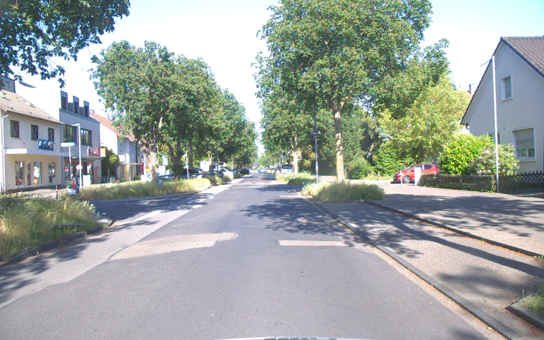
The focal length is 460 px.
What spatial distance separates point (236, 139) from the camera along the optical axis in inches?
2643

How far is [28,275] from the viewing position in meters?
7.52

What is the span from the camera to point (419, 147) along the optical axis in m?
42.5

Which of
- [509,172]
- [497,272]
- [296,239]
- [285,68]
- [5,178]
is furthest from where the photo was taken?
[5,178]

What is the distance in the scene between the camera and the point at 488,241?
8695mm

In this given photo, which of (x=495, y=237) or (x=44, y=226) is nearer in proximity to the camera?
(x=495, y=237)

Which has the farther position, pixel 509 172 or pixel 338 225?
pixel 509 172

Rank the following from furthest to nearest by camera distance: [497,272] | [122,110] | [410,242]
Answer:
1. [122,110]
2. [410,242]
3. [497,272]

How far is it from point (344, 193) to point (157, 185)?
46.7 ft

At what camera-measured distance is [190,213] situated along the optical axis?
1651 centimetres

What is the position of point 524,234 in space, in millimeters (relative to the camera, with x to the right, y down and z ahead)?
(4762, 1226, 8800)

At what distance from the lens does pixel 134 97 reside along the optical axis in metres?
29.6

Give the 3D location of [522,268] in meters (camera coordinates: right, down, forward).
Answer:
(3.51, 1.37, 6.52)

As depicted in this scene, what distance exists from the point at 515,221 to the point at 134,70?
2528 cm

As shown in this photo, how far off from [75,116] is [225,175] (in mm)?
18179

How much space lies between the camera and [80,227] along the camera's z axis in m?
12.1

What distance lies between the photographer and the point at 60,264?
27.2ft

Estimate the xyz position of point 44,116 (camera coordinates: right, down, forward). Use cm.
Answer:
(-2182, -452, 4313)

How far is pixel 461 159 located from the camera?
22.9 meters

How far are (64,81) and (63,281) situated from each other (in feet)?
28.4

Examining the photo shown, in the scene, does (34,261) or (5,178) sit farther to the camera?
(5,178)

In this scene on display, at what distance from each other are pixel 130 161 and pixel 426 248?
69374 mm

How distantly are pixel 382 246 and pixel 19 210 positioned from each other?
9064mm
